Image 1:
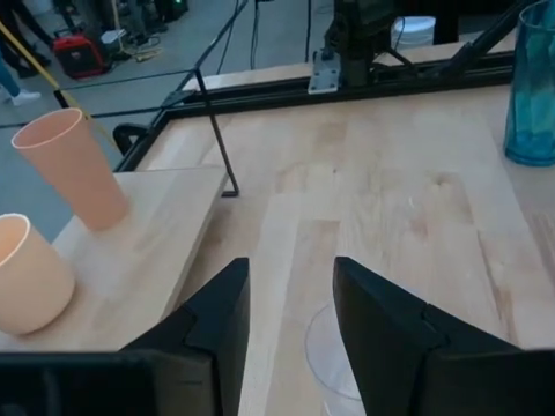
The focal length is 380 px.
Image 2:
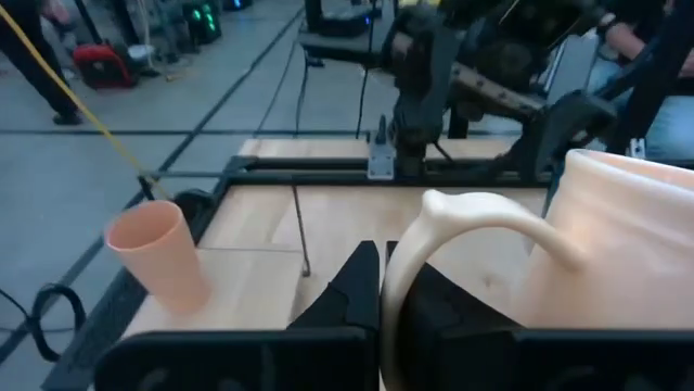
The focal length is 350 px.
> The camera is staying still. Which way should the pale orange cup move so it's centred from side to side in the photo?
right
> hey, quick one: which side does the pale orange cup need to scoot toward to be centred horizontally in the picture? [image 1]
right
